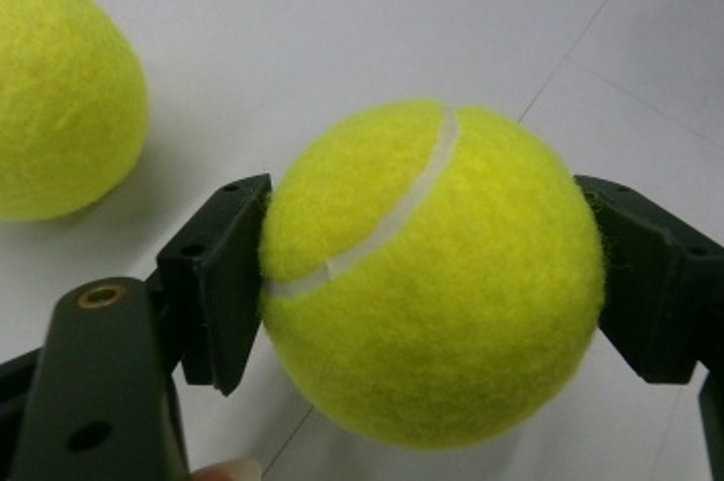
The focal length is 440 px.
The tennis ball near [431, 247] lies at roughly 3 inches from the camera.
